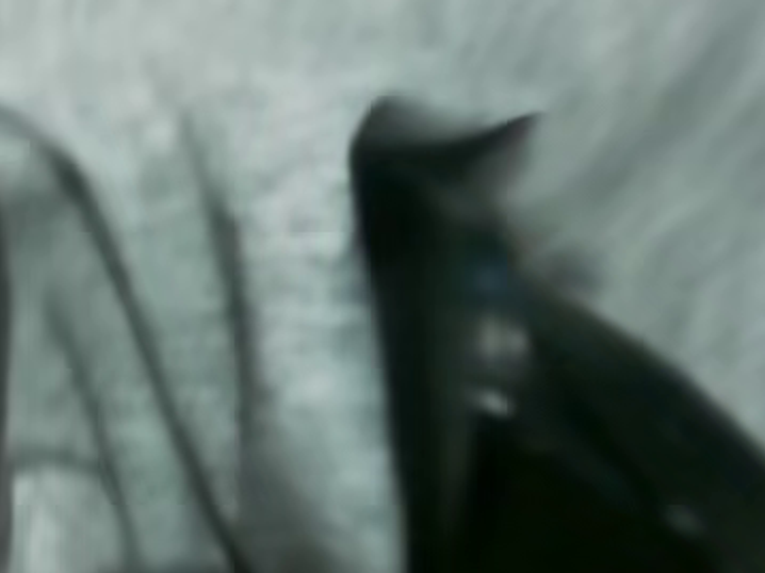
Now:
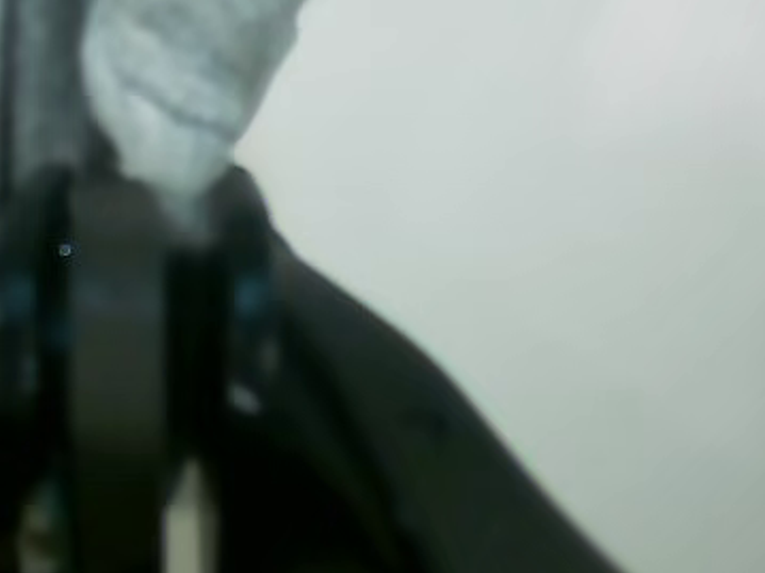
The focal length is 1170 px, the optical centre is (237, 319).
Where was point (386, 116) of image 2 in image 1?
out of view
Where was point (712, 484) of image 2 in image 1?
out of view
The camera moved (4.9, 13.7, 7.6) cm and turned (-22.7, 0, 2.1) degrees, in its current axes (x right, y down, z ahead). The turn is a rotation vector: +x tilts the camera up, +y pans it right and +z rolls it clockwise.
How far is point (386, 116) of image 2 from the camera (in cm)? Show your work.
Match in image 1: out of view, so can't triangulate
Depth by eye ≈ 14.6 cm
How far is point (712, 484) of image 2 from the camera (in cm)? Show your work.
Match in image 1: out of view, so can't triangulate
Depth by eye ≈ 16.3 cm
